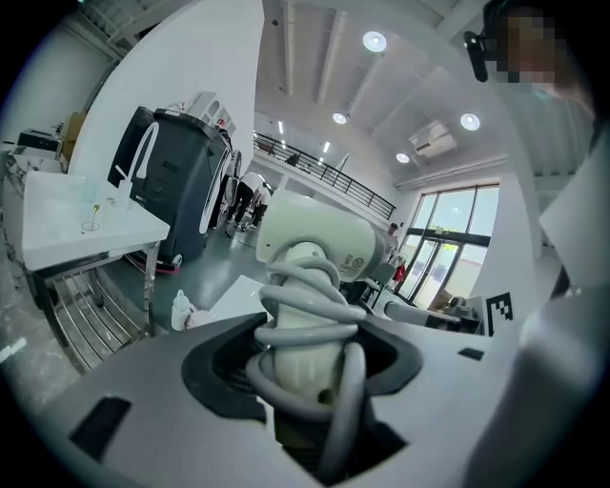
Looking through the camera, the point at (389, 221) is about 613 centimeters away.
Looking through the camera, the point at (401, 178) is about 613 centimeters away.
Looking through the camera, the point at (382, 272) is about 167 centimeters away.
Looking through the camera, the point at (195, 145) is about 64 centimeters away.
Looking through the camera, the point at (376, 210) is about 622 centimeters away.
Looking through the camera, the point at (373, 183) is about 622 centimeters away.
